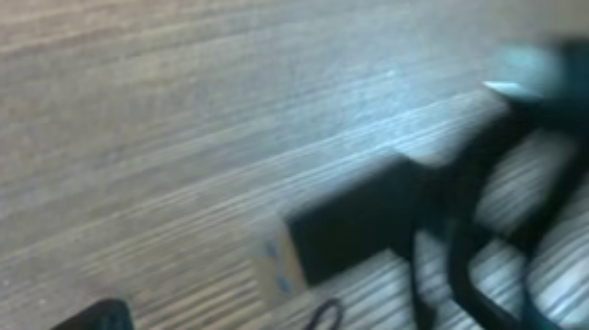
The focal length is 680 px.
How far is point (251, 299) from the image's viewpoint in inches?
13.27

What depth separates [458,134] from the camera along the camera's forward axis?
1.339ft

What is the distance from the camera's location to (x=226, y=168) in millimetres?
338

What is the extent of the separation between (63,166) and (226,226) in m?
0.08

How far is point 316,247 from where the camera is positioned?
0.36m

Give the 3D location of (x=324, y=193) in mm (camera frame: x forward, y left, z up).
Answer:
(361, -17, -14)

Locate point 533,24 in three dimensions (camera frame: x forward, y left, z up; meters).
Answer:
(0.452, -0.168, 0.099)

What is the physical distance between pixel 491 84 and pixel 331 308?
0.17m

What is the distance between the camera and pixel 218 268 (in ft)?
1.09

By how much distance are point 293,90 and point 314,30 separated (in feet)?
0.12

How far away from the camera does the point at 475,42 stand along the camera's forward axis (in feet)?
1.39

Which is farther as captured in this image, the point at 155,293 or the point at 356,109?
the point at 356,109

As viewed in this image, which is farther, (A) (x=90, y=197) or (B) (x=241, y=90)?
(B) (x=241, y=90)

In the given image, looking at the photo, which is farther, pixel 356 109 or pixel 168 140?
pixel 356 109

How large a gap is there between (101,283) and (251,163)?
86 millimetres

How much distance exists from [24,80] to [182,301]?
4.60 inches

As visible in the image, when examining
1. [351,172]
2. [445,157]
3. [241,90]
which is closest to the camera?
[241,90]

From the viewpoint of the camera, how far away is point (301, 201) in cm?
35.5

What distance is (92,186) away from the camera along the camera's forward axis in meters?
0.31

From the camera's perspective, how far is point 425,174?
393 mm

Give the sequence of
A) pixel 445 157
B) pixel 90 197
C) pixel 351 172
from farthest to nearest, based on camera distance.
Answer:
pixel 445 157
pixel 351 172
pixel 90 197

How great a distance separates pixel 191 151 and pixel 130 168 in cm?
2.9

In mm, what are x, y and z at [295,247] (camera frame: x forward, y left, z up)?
(350, -2, -41)
